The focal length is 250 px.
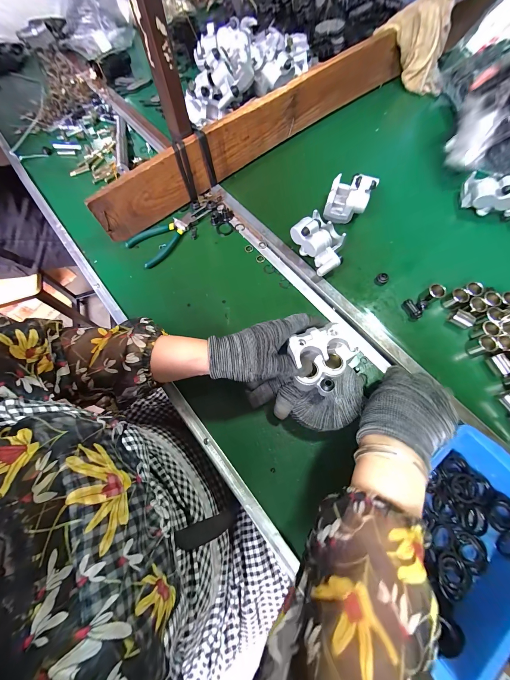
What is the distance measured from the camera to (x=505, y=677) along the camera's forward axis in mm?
214

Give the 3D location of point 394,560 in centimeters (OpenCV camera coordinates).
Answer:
(9.9, 15.8, 18.1)

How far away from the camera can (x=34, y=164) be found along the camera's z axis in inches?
22.42

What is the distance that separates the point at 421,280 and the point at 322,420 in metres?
0.301

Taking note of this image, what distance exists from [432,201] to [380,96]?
34.2cm

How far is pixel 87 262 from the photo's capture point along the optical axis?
0.457 meters

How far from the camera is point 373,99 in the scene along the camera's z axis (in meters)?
0.603

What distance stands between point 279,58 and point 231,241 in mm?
359

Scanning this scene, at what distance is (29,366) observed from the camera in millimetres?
238

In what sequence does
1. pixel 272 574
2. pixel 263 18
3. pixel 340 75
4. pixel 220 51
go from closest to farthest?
1. pixel 272 574
2. pixel 220 51
3. pixel 340 75
4. pixel 263 18

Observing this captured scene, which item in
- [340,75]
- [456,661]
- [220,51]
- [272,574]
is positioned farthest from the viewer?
[340,75]

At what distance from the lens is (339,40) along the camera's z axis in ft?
2.146

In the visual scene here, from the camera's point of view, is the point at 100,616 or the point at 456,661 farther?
the point at 456,661

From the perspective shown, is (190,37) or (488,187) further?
(190,37)

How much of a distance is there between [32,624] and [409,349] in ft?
1.474

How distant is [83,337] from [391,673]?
0.368m

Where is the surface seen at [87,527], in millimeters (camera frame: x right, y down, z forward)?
(-109, 122, 165)

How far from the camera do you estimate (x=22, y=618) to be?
137 millimetres

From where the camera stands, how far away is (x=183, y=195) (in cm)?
47.1

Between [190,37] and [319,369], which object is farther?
[190,37]

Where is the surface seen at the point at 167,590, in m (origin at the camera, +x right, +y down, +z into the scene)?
(-0.059, 0.170, 0.171)

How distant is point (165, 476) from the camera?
0.332m

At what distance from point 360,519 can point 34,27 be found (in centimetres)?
128.6
